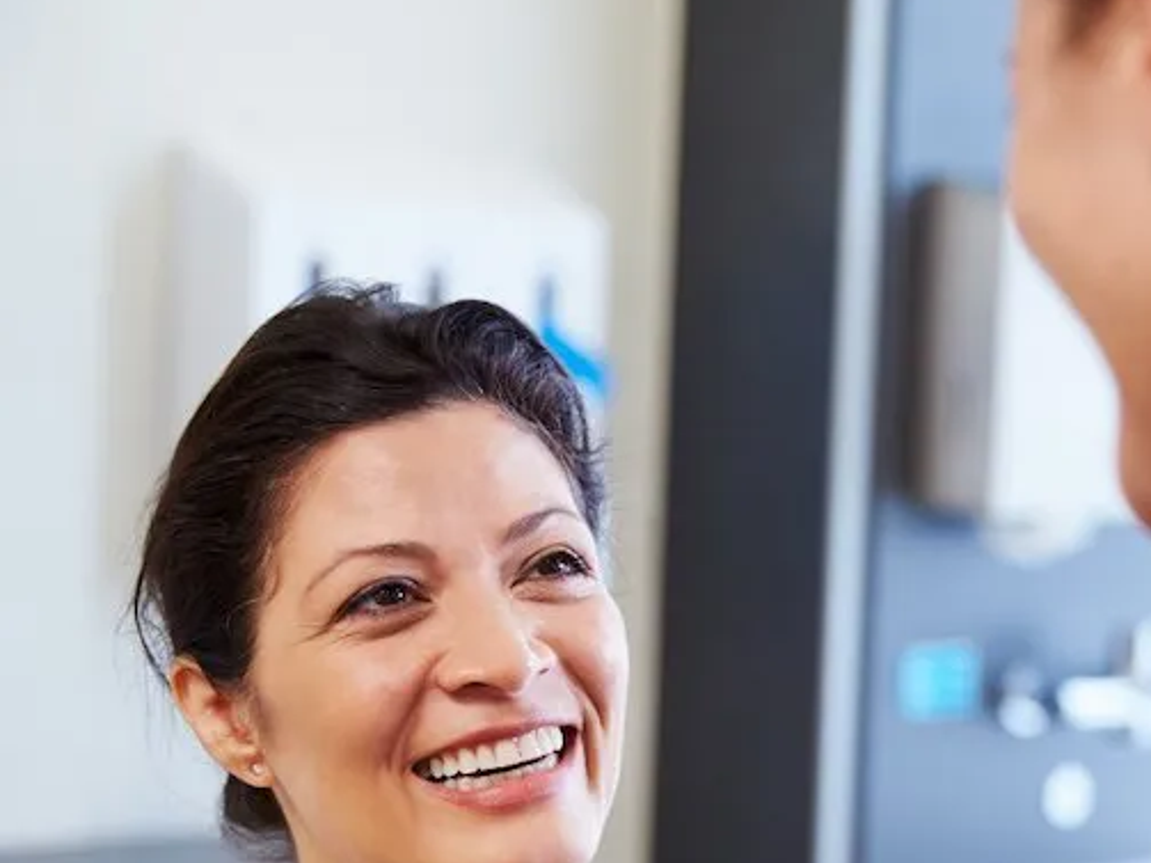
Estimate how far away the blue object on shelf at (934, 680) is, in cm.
334.4
